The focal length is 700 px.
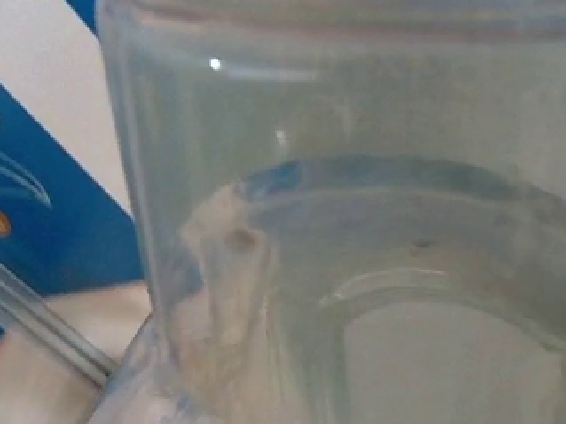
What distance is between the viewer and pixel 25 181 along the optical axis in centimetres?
67.6

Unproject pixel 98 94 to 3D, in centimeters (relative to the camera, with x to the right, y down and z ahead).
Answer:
(-14.0, -8.9, 55.3)

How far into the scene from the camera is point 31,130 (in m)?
0.615

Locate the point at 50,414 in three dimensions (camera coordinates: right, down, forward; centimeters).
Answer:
(-28.5, 25.0, 87.0)

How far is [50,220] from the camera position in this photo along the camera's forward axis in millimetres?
713

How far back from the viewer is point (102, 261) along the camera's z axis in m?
0.736

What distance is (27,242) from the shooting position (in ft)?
2.501

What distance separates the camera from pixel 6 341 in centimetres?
84.4

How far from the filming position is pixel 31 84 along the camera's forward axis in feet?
1.879

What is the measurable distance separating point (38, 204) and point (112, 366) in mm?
298

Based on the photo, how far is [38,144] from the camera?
2.057 ft

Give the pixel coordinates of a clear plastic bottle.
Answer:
(384, 323)
